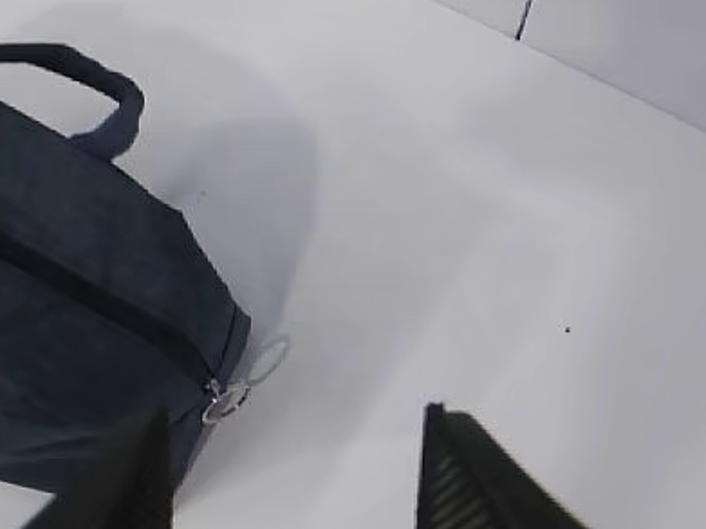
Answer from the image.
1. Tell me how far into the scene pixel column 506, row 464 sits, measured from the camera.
4.0 inches
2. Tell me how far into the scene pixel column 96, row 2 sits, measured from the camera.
26.7 inches
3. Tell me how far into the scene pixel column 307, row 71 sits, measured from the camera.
25.7 inches
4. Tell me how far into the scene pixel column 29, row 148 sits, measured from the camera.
14.7 inches
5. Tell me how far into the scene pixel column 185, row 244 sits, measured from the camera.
15.6 inches
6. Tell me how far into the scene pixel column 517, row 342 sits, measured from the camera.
22.0 inches
